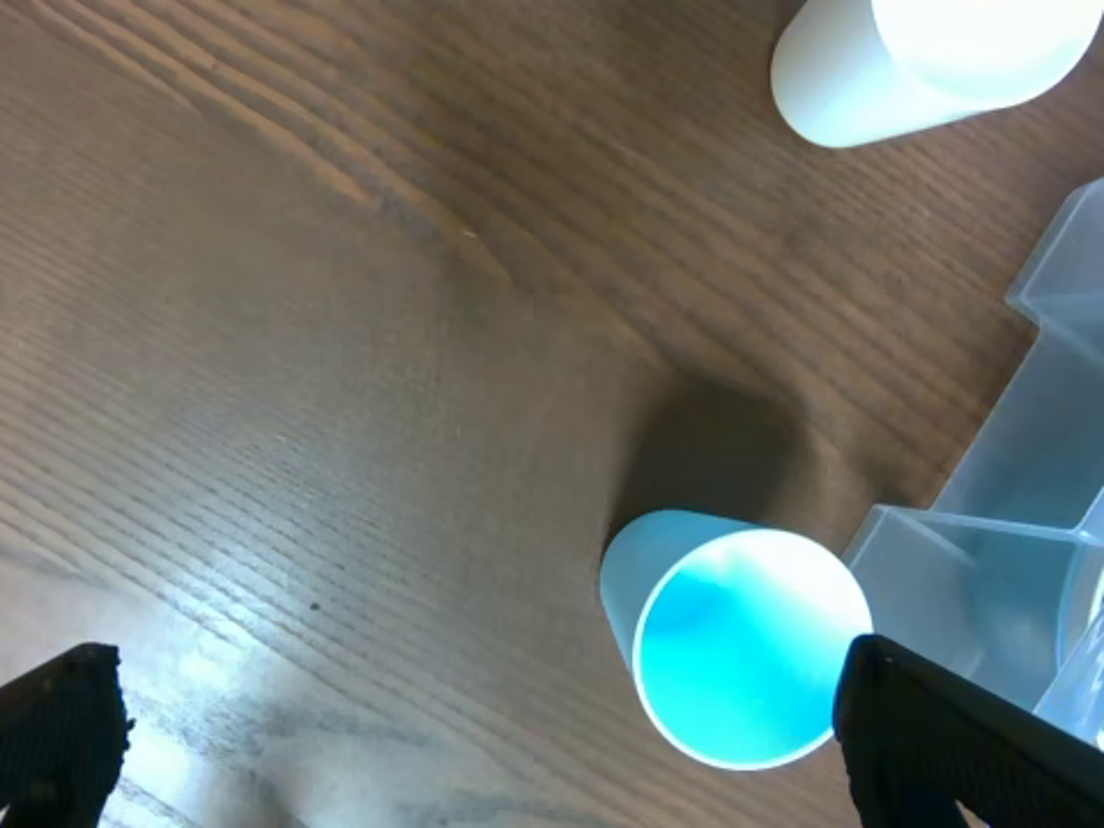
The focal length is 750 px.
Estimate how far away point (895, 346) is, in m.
0.314
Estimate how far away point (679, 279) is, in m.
0.305
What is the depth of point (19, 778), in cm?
7.9
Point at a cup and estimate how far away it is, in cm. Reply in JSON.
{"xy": [891, 67], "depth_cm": 22.3}
